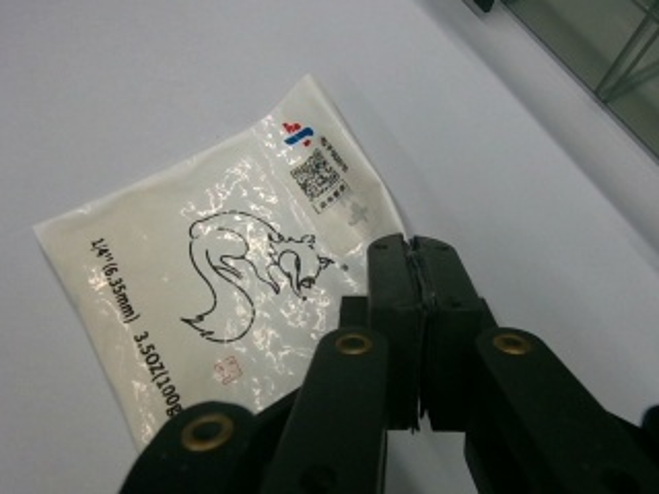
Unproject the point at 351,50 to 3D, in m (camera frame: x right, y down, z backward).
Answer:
(0.007, -0.064, -0.144)

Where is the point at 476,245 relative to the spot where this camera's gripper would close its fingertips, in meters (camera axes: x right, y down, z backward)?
(0.020, -0.009, -0.006)

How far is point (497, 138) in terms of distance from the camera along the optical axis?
0.129 meters

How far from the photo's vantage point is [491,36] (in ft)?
0.469

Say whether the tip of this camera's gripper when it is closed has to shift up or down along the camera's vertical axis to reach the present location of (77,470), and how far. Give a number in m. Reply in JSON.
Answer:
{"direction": "down", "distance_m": 0.041}

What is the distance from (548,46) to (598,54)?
19 millimetres

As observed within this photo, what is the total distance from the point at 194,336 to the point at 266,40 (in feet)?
0.317

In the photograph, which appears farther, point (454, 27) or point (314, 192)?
point (454, 27)

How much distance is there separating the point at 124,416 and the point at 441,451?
0.073 meters

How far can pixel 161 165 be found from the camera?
5.19 inches

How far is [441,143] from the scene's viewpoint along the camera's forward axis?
5.08 inches

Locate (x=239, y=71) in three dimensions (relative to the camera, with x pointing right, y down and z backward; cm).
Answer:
(-2.8, -5.5, -14.3)

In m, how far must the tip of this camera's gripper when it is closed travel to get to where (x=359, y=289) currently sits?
0.012

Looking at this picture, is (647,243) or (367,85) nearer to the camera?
(647,243)

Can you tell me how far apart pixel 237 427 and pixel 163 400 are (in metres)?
0.061

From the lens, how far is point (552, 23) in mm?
131

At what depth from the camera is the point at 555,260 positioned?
114mm

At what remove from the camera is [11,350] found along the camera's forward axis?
0.115 m

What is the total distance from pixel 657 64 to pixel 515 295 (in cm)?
7.0

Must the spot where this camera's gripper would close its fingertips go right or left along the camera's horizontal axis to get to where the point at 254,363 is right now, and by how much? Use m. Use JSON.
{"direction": "left", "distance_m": 0.037}

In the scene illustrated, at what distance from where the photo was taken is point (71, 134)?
0.451 feet

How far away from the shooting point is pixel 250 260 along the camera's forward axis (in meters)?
0.119

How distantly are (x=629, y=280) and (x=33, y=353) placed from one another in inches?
5.93

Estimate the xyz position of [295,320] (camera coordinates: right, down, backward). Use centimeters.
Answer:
(-0.8, 1.8, -11.1)
